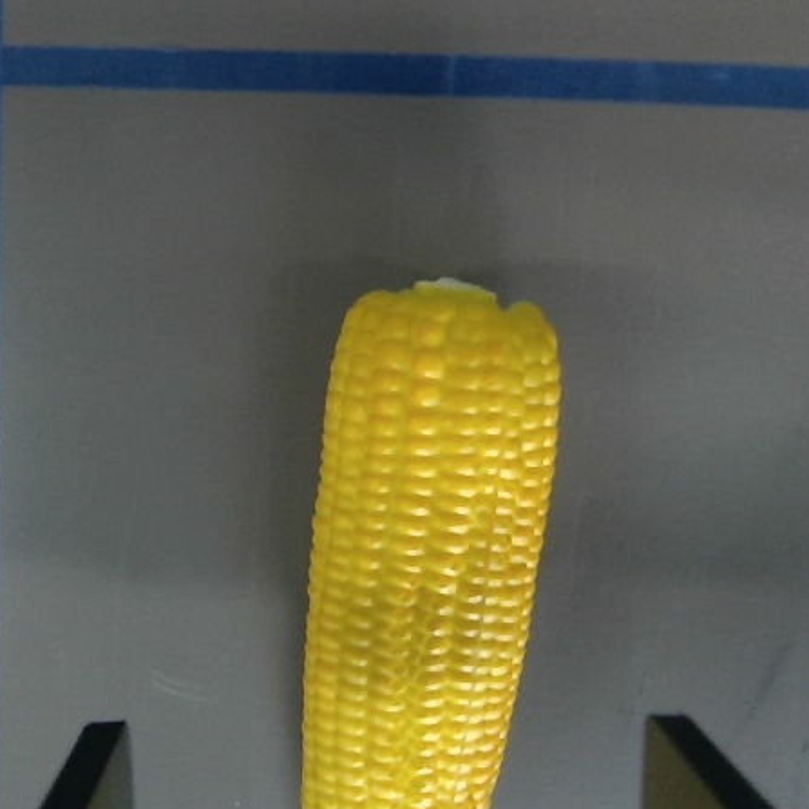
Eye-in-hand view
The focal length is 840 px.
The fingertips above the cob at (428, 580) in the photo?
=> No.
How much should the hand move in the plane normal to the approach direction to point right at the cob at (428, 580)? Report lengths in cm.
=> Right: 1.1 centimeters and up: 2.7 centimeters.
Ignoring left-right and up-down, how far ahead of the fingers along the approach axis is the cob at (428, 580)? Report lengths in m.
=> 0.014 meters.
